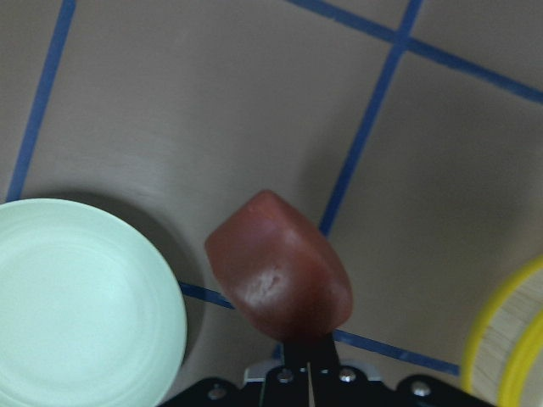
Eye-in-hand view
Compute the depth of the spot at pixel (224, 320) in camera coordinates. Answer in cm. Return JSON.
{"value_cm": 32.9}
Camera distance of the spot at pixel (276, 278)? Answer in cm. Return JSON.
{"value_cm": 14.4}
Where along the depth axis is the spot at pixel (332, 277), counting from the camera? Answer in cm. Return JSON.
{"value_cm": 14.6}
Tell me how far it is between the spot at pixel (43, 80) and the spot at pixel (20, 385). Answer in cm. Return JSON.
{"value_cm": 24.5}
